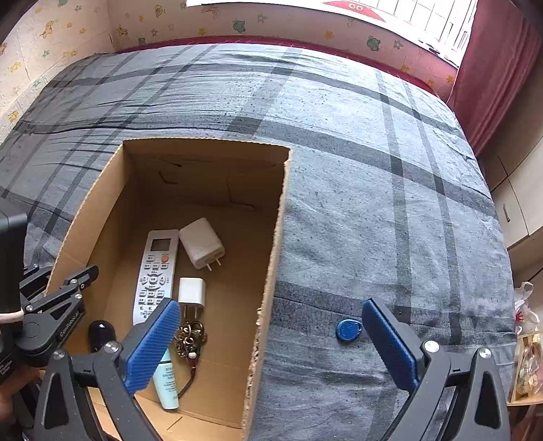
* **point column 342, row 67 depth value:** 585 mm
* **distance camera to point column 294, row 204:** 312 mm
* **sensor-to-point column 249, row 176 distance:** 253 mm
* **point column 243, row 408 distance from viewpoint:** 176 mm
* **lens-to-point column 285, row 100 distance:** 461 mm
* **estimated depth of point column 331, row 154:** 377 mm
